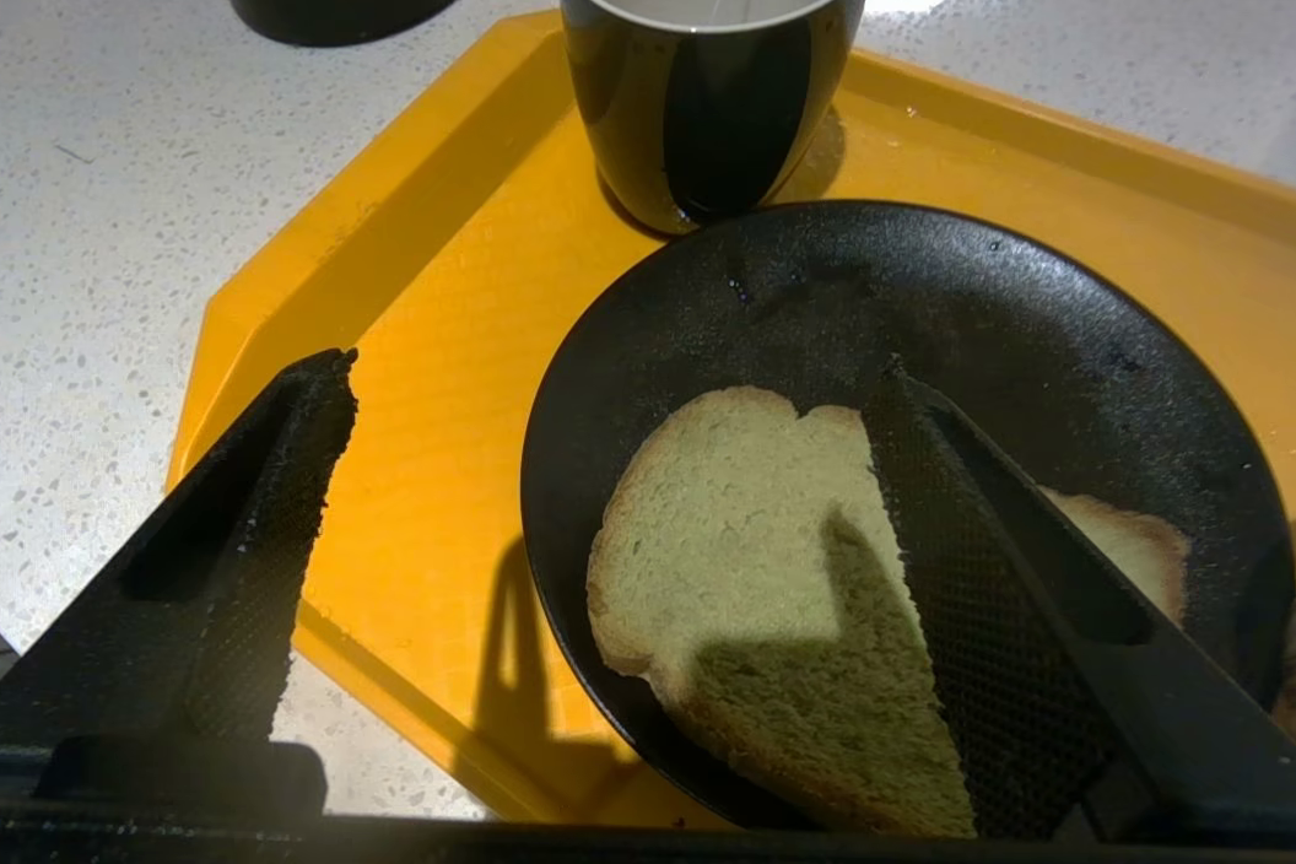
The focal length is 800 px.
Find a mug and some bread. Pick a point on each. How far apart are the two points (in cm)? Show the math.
Mug: at (708, 58), depth ≈ 21.1 cm
Bread: at (746, 592), depth ≈ 20.3 cm
Offset across the image ≈ 14.1 cm
Depth offset = 21.1 - 20.3 = 0.8 cm
Straight-line distance = √(offset across the image² + depth offset²) = √(14.1² + 0.8²) = 14.1 cm
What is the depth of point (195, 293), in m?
0.312
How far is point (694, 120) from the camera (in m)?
0.233
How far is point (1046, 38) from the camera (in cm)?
32.3
